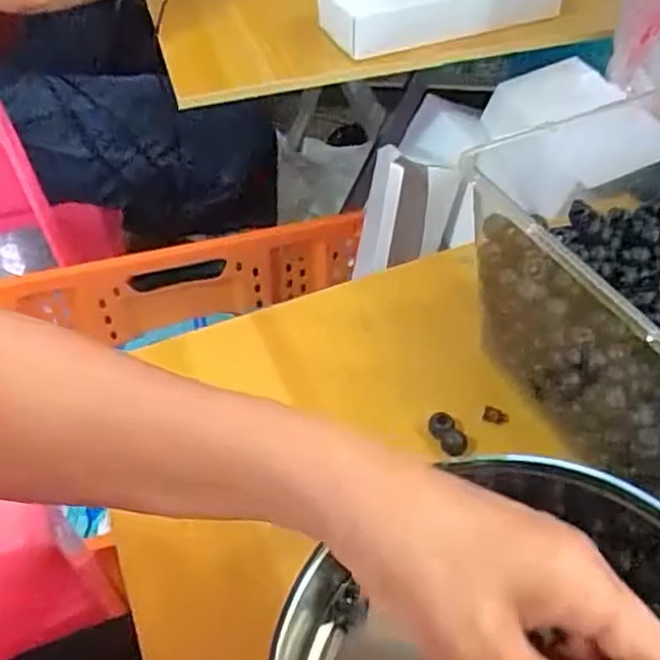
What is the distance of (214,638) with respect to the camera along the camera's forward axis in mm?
340

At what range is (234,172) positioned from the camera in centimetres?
93.2

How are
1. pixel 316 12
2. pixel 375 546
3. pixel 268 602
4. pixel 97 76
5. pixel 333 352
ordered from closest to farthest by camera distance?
pixel 375 546, pixel 268 602, pixel 333 352, pixel 316 12, pixel 97 76

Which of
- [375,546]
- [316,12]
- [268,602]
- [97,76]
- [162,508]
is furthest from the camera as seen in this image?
[97,76]

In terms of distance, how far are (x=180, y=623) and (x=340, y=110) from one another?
1150 mm

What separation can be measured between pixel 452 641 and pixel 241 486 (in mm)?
90

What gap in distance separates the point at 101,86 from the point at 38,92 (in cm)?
7.4

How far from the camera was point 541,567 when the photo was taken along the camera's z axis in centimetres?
23.2

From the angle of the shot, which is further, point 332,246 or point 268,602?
point 332,246

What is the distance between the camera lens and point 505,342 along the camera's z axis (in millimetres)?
409

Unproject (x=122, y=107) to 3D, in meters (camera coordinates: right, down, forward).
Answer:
(-0.268, -0.288, 0.879)

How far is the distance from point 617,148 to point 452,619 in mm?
587

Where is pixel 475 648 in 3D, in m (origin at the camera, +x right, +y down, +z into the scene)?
(0.046, 0.100, 0.221)

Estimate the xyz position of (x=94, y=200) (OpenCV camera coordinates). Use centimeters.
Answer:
(-32.0, -17.6, 93.4)

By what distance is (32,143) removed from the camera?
0.874m

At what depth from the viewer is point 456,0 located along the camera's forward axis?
0.748m

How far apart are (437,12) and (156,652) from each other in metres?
0.708

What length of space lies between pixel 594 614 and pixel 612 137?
0.567 meters

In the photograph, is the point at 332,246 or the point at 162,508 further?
the point at 332,246

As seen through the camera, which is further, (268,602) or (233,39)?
(233,39)

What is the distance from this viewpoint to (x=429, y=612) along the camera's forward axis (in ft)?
0.740

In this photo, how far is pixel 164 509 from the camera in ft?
0.970

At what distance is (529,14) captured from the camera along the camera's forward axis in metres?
0.770
